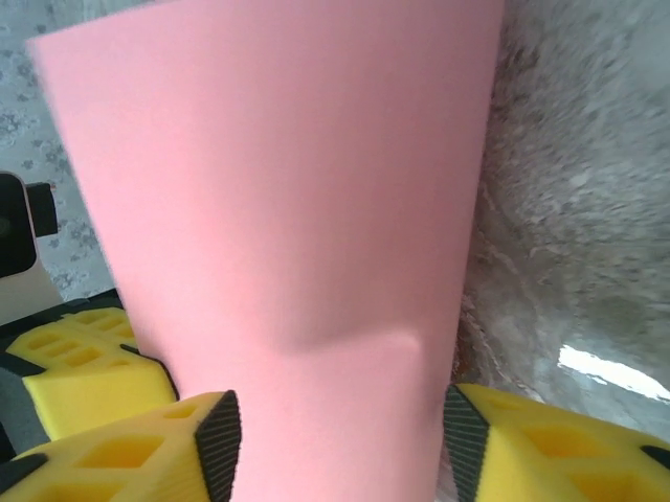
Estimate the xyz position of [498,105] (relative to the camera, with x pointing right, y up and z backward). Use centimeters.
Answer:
(4.0, 3.6, -9.9)

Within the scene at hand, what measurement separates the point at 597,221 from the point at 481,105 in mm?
38

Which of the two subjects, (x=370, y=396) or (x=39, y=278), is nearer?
(x=370, y=396)

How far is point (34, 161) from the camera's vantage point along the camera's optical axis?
542 millimetres

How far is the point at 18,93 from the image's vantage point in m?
0.522

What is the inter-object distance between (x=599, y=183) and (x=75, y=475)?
109 millimetres

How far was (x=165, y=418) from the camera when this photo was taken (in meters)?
0.075

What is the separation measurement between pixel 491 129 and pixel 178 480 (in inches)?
3.93

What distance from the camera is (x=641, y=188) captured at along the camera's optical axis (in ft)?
0.265

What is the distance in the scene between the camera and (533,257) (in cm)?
10.3

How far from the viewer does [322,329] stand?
111mm

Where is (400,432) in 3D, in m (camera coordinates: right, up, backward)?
(0.019, -0.054, -0.121)

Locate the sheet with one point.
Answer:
(283, 210)

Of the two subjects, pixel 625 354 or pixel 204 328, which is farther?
pixel 204 328

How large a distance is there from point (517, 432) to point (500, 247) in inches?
2.13

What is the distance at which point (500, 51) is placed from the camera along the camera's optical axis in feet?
0.311

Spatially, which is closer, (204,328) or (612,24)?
(612,24)

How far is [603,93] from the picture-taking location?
0.081 meters
